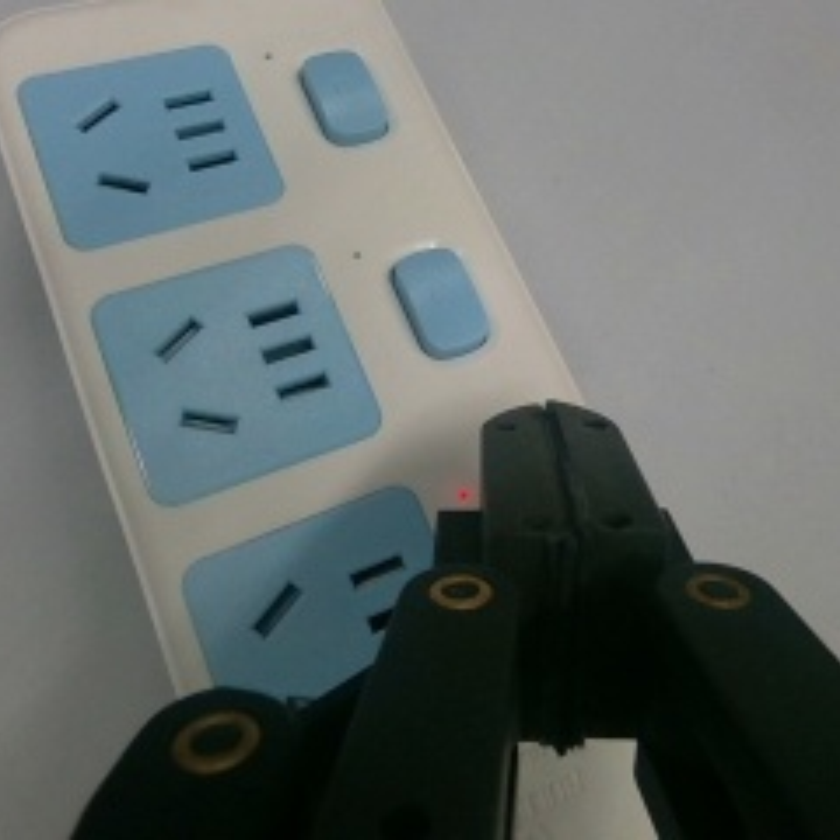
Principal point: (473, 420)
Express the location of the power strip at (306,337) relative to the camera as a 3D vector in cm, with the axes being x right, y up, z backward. (-2.6, 1.3, -11.7)
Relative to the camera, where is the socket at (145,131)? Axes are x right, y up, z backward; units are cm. (-5.3, 4.7, -12.3)
